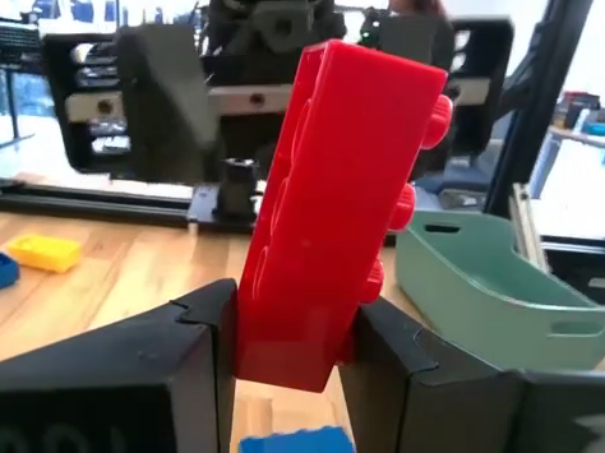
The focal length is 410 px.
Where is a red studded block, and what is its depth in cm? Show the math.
Pixel: (343, 185)
Opposite edges: (293, 388), (384, 54)
Span in pixels = √((384 − 293)² + (388 − 54)²) = 346 px
Actual span ≈ 7.1 cm
Depth = focal length × actual span ÷ span in pixels = 410 × 7.1 ÷ 346 = 8.4 cm
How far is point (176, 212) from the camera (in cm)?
57.8
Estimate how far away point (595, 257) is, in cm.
58.4
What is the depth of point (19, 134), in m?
3.855
